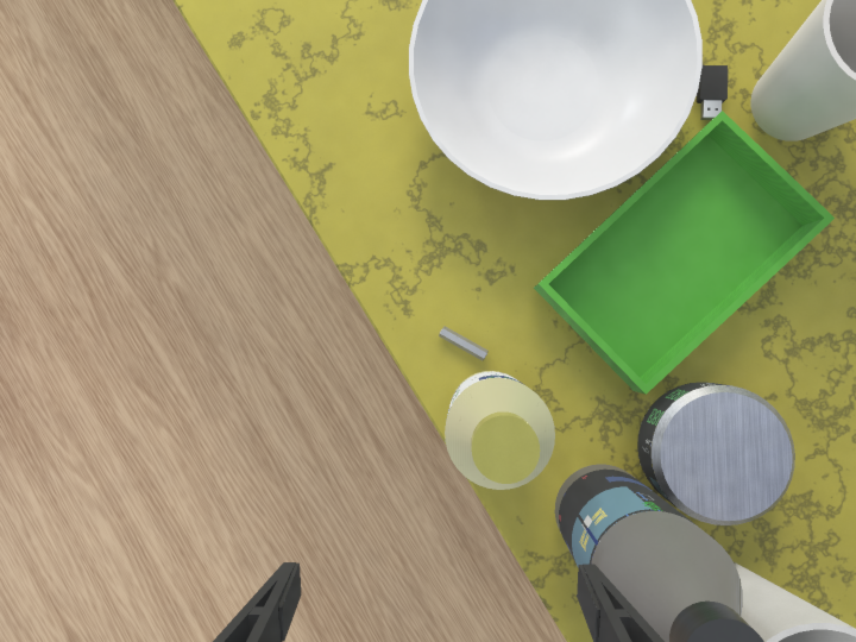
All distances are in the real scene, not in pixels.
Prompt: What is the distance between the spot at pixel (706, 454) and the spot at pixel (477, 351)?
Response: around 153 millimetres

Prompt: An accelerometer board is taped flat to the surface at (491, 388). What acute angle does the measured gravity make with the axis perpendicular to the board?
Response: around 60°

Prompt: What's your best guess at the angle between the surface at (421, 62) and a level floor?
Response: around 60°

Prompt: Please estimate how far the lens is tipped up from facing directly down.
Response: around 5°

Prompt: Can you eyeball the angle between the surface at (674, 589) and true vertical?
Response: around 28°

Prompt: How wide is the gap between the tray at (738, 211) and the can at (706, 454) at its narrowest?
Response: around 13 millimetres

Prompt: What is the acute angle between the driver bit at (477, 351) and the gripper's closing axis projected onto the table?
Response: around 30°

